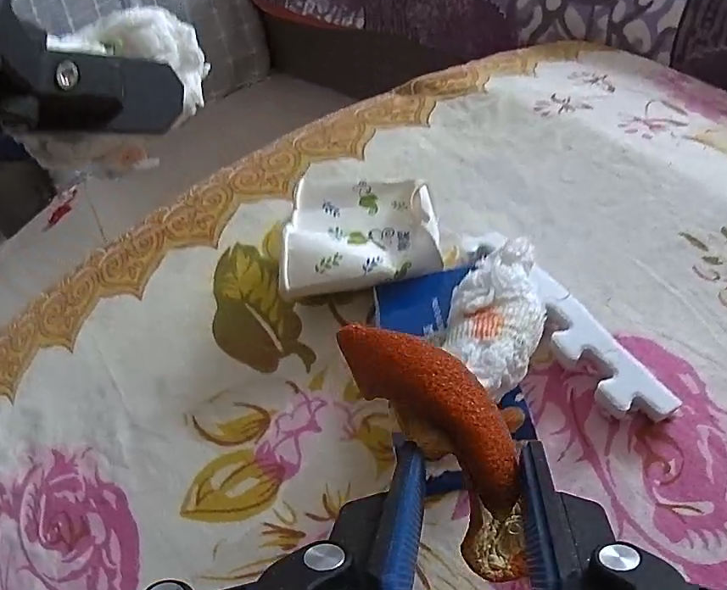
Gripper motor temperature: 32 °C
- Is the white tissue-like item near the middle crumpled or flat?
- It is crumpled.
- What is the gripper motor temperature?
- The gripper motor temperature is 32 °C.
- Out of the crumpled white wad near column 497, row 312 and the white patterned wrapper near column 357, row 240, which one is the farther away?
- Farther: the white patterned wrapper
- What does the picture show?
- A gripper is over a floral cloth with a few scattered items on it, including a curved reddish-brown piece between its jaws.
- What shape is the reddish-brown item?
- Curved, like a crescent
